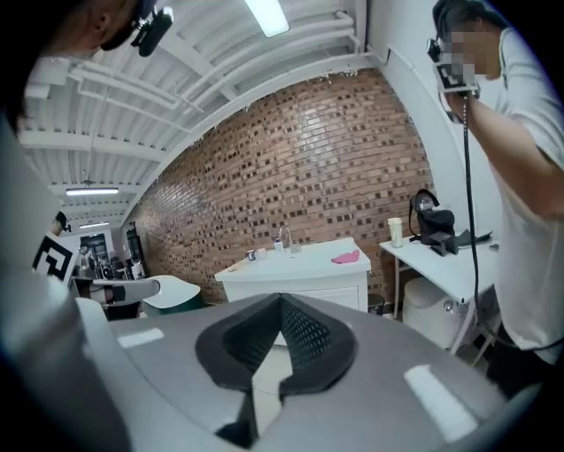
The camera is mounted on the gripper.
- Based on this photo, what's the distance between pixel column 359, row 305 and pixel column 210, row 300? I need it in feet.
- about 6.5 feet
- Which one is closer up, pixel column 359, row 305 or pixel column 210, row 300?
- pixel column 359, row 305
- If I drew a straight line from pixel column 241, row 261 to the point at column 295, row 270, how long would it be? I need it in feet.
- about 2.1 feet
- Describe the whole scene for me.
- A wide, fisheye view shows a room with a brown brick wall, white pipes along the ceiling and strip lights. A white counter with a pink item and a few small things on it stands by the wall, and a white table to its right holds a dark bag-like object and a pale cup. People are partly visible at the sides, and a grey gripper with dark fingers fills the bottom of the view.
- Is it the case that pixel column 168, row 217 lies farther from the camera than the point at column 295, row 270?
- yes
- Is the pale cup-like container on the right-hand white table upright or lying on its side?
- Standing upright
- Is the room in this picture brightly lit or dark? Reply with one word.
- Bright
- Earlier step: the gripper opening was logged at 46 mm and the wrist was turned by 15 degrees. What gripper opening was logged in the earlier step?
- 46 mm
